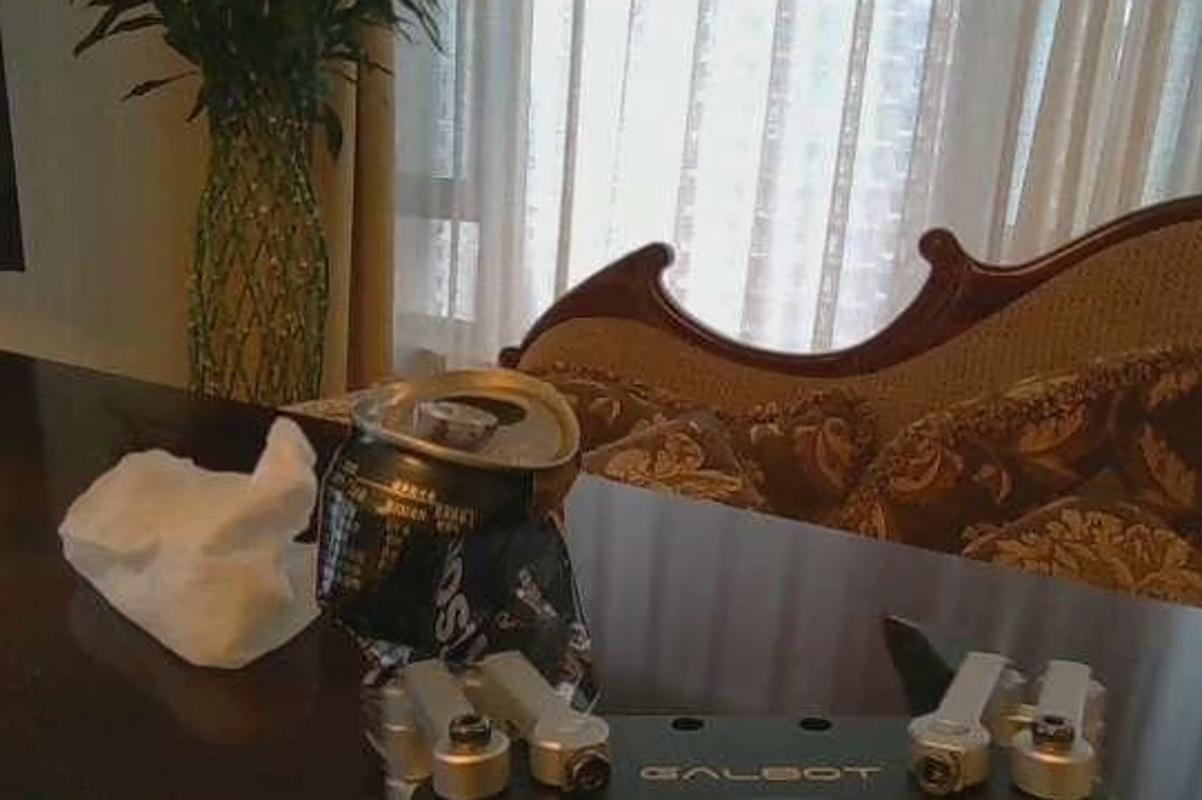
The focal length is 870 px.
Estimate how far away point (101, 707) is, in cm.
23.6
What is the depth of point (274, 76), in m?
1.826
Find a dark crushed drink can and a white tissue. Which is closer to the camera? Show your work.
Dark crushed drink can: pixel (443, 558), depth ≈ 18.9 cm
White tissue: pixel (192, 552), depth ≈ 26.1 cm
Compare the depths: 18.9 < 26.1
Closer: dark crushed drink can
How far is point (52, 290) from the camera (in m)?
2.267
